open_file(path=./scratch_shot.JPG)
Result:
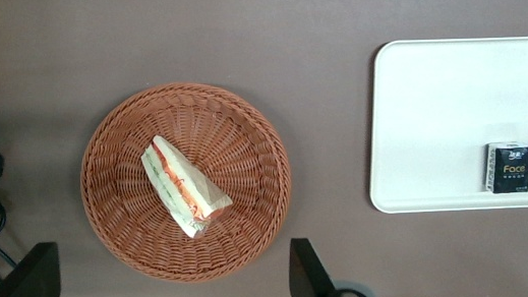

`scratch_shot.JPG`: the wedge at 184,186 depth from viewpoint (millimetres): 513
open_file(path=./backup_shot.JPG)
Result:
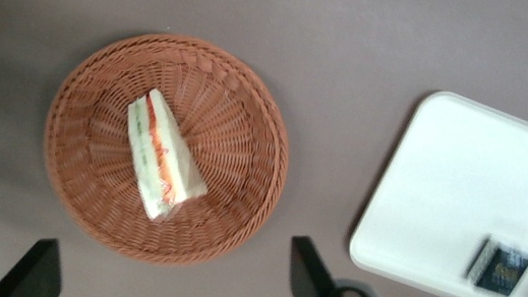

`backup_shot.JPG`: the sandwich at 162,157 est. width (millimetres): 65
